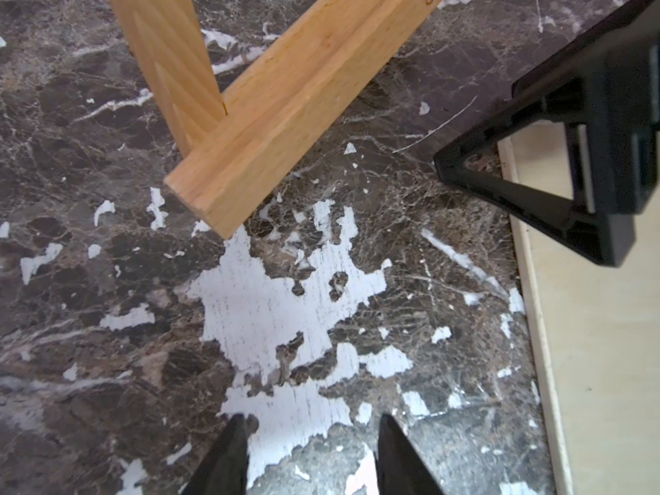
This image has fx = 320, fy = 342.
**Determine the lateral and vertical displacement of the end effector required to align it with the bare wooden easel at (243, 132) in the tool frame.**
Go 2.5 centimetres to the left and 6.9 centimetres up.

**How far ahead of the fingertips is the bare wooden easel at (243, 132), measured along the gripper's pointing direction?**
6.1 centimetres more.

